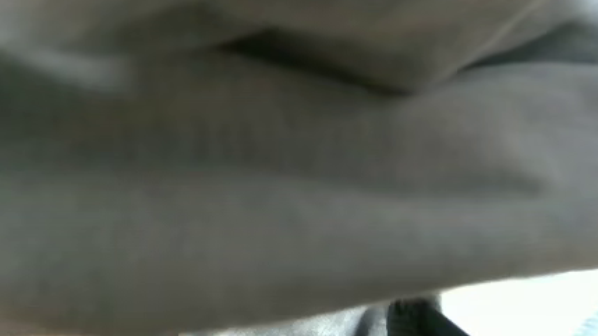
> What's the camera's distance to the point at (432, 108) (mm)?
91 millimeters
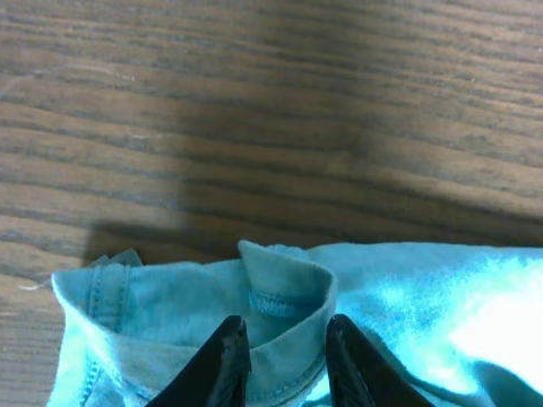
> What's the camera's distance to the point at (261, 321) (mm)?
127 millimeters
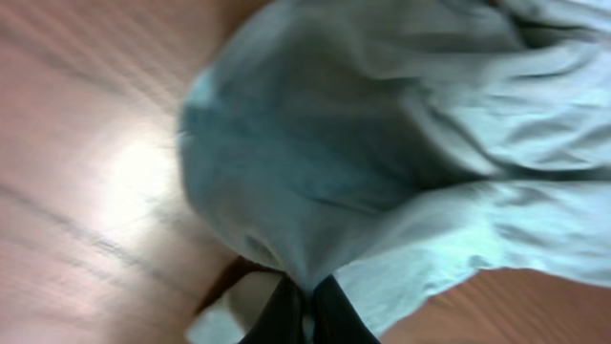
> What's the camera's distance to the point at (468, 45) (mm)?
144 millimeters
